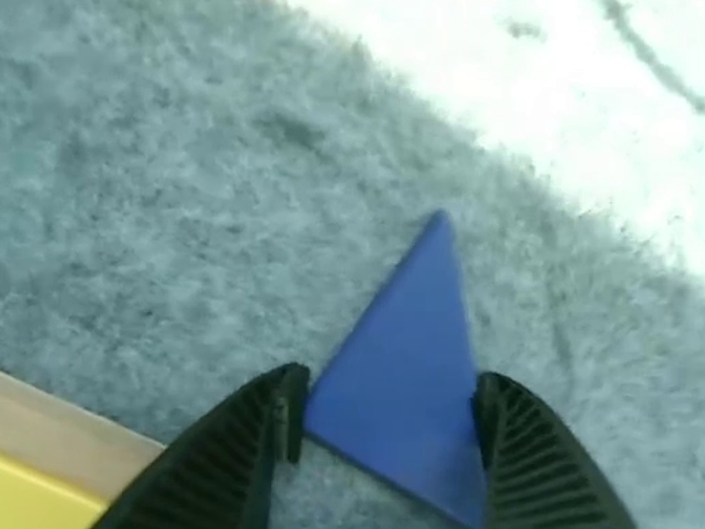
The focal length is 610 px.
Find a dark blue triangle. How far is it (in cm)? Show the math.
Pixel: (389, 403)
Edges: (316, 381), (475, 368)
Size in pixels = sqrt((475 - 316)**2 + (381 - 368)**2) = 160 px
Actual size ~ 2.9 cm
Depth = focal length * actual size / size in pixels = 610 * 2.9 / 160 = 11.1 cm
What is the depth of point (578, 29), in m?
0.107
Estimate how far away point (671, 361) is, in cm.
11.7
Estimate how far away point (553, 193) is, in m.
0.111
